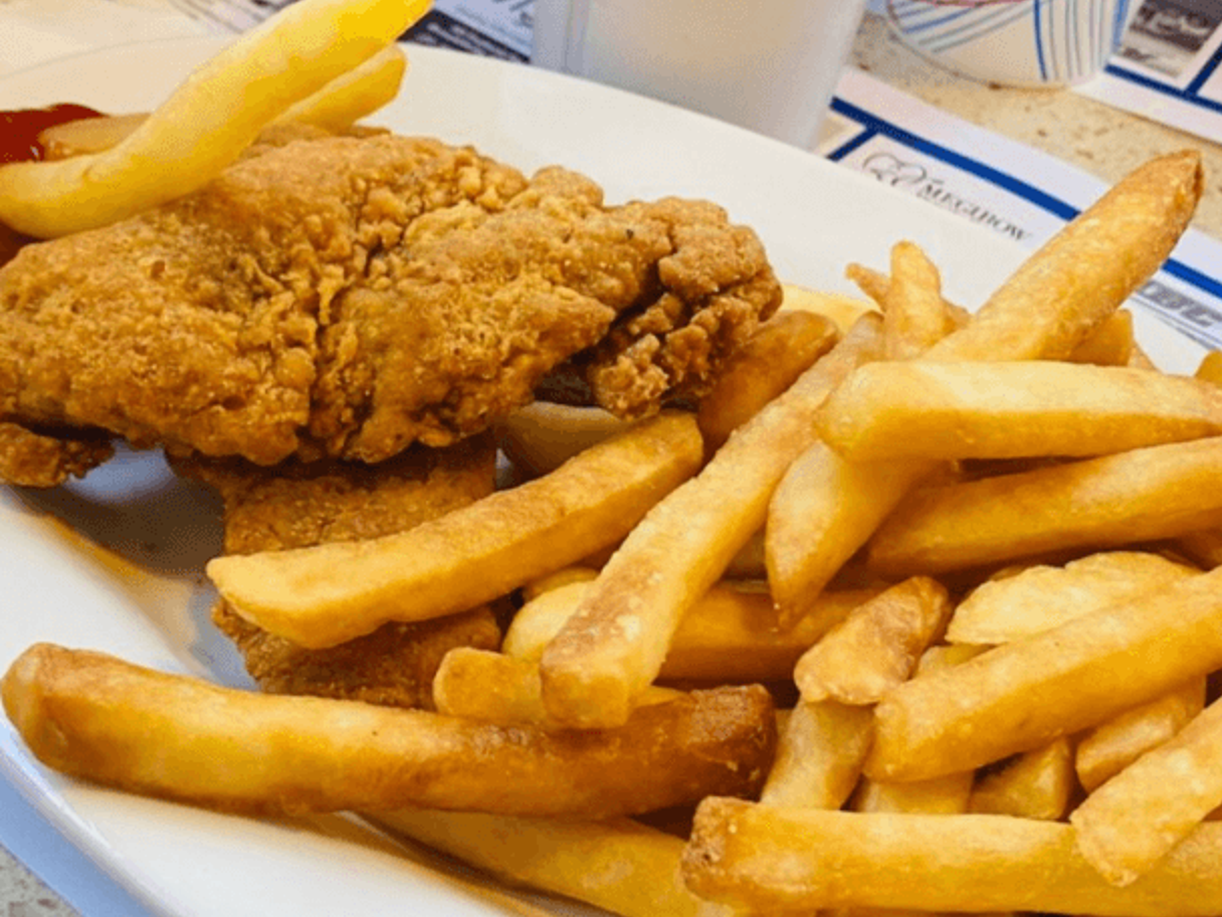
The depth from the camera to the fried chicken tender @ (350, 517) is 32.1 centimetres.
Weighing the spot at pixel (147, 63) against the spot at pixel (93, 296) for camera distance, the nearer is the spot at pixel (93, 296).
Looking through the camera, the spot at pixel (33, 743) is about 27.6 centimetres away.
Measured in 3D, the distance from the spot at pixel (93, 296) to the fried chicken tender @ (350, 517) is 4.6 centimetres.
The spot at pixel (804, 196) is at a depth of 40.6 centimetres.
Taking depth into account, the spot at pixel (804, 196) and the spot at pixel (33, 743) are 18.5 centimetres apart.
